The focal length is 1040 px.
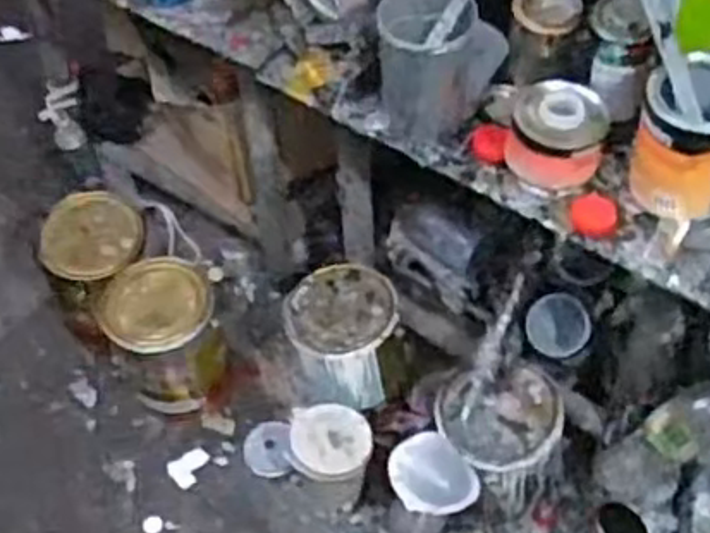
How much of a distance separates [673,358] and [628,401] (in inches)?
3.31

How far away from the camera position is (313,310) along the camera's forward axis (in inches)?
57.36

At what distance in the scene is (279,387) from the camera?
64.50 inches

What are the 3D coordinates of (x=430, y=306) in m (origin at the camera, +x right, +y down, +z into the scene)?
(0.109, 0.059, 1.500)

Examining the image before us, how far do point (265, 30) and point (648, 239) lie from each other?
0.524m

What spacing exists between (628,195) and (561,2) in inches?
8.58

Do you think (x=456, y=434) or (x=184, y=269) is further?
(x=184, y=269)

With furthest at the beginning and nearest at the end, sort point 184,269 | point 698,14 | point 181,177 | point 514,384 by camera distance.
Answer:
1. point 181,177
2. point 184,269
3. point 514,384
4. point 698,14

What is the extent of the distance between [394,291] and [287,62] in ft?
1.224

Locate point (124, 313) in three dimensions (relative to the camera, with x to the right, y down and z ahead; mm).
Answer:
(-330, 69, 1491)

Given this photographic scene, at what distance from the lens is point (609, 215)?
3.627 feet

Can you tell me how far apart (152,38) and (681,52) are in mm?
778

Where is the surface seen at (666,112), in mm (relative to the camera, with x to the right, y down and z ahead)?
(303, -148, 1032)

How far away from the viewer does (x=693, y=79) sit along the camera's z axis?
1.079 m

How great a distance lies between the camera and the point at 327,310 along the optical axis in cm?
145.9

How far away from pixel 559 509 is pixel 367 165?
557 mm

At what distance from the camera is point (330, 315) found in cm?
145.1

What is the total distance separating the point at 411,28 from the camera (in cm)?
114.8

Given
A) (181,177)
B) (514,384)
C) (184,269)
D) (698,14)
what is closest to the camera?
(698,14)

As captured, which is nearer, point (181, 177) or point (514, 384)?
point (514, 384)

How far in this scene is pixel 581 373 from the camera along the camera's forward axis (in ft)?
4.610

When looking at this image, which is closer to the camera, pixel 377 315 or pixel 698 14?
pixel 698 14

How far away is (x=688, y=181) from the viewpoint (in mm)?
1036
